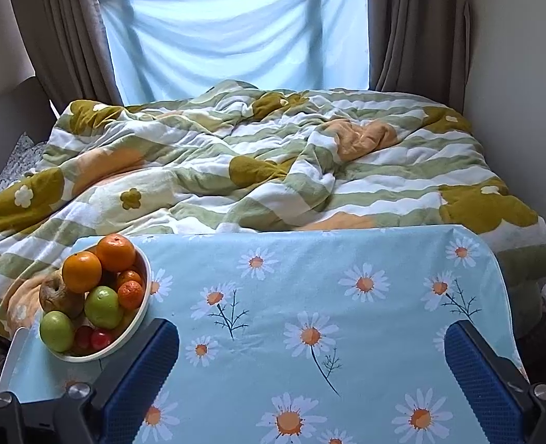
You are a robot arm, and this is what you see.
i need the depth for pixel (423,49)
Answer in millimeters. 1145
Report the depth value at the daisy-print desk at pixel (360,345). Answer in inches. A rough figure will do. 13
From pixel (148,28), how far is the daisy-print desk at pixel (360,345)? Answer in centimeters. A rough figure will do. 166
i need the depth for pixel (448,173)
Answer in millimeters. 752
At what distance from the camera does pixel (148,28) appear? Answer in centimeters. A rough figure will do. 131
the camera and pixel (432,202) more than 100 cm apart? no
